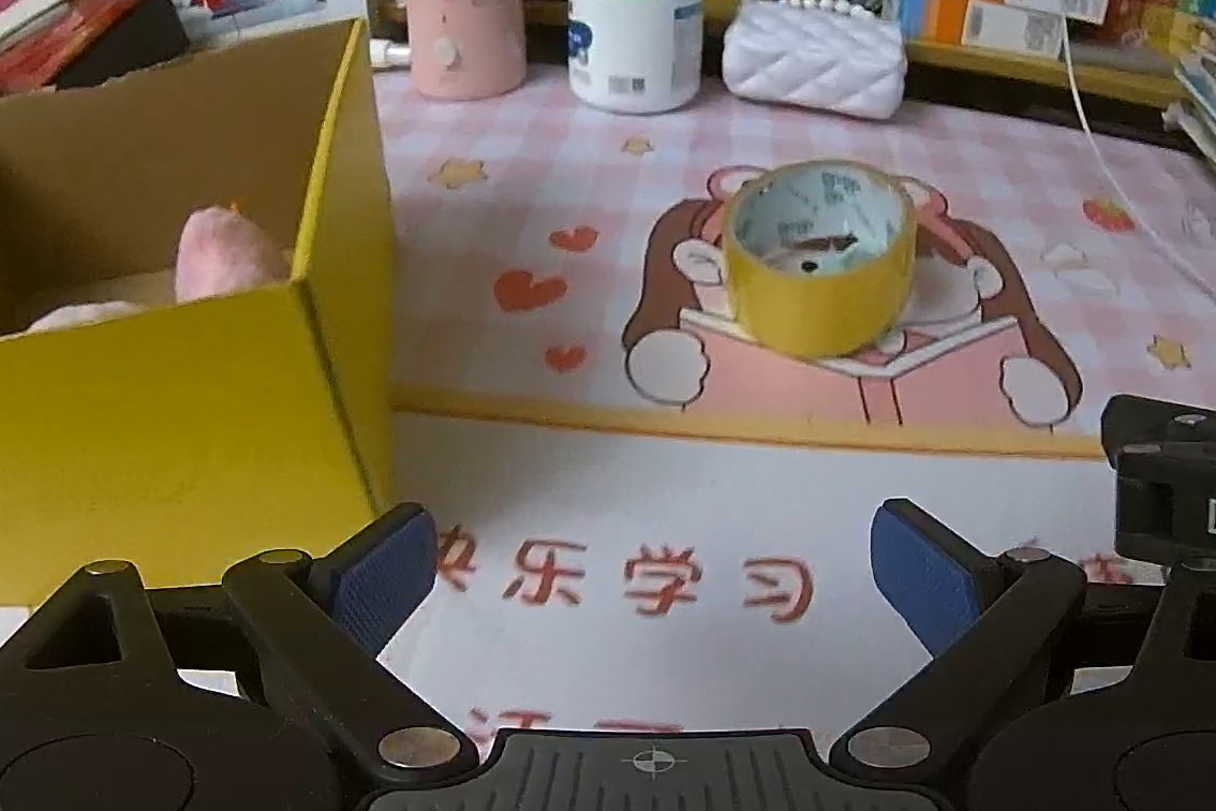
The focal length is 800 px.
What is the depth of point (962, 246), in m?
0.419
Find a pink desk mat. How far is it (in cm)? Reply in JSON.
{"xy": [548, 179], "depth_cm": 45.7}
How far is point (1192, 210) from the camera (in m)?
0.479
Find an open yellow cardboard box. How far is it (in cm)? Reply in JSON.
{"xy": [98, 396], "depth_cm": 16.9}
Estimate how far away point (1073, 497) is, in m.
0.280
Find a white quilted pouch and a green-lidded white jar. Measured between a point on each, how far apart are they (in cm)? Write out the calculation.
White quilted pouch: at (813, 56), depth ~ 50.8 cm
Green-lidded white jar: at (636, 29), depth ~ 49.0 cm
Difference in the image plane ~ 11.8 cm
Depth difference = 50.8 - 49.0 = 1.8 cm
Total distance = sqrt(difference in the image plane**2 + depth difference**2) = sqrt(11.8**2 + 1.8**2) = 11.9 cm
